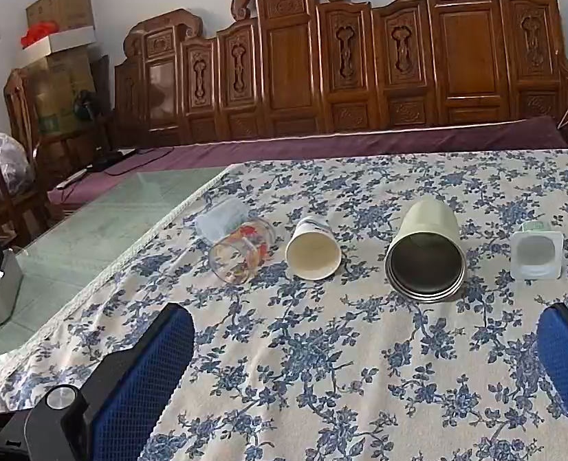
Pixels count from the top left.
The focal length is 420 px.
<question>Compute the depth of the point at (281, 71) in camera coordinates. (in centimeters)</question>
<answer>165.5 centimeters</answer>
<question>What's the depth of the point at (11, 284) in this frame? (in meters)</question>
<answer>0.704 meters</answer>
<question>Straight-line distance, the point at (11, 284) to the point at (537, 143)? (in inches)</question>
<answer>54.6 inches</answer>
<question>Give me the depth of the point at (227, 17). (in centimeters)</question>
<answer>173.3 centimeters</answer>
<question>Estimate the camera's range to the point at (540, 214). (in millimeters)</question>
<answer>559 millimeters</answer>
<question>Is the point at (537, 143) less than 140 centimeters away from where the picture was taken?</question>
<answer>yep</answer>
